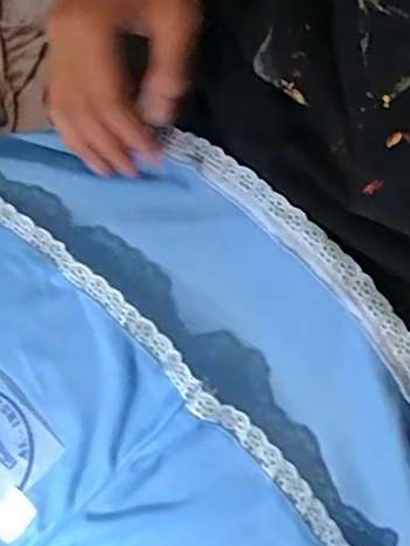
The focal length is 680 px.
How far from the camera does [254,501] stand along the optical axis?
40.1cm

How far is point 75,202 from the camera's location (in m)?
0.451

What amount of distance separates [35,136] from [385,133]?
24.9 centimetres

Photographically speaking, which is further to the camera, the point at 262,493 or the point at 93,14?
the point at 262,493

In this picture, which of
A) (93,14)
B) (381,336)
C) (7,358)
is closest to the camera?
(93,14)

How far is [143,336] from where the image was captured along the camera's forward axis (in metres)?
0.418

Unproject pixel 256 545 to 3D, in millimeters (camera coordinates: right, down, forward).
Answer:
(29, 147, 399)

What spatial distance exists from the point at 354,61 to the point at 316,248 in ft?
0.361

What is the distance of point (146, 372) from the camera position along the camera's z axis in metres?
0.414

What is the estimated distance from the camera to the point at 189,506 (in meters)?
0.407

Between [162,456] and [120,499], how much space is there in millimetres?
33

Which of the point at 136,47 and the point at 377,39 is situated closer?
the point at 377,39

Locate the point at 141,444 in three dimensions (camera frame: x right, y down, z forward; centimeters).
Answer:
(-3.5, 9.5, 40.7)

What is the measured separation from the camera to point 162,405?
41.0 cm

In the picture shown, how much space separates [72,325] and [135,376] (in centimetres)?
4.9

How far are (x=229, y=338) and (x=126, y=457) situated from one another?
0.090 m

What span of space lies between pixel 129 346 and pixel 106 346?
0.014 metres

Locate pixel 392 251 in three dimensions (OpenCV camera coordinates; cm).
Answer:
(10.4, -1.3, 37.4)

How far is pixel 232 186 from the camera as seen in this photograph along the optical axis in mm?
404

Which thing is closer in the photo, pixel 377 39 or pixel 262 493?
pixel 377 39

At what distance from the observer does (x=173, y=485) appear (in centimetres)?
40.8

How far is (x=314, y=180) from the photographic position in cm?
37.5

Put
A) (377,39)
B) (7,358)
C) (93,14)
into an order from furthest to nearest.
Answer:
(7,358), (93,14), (377,39)
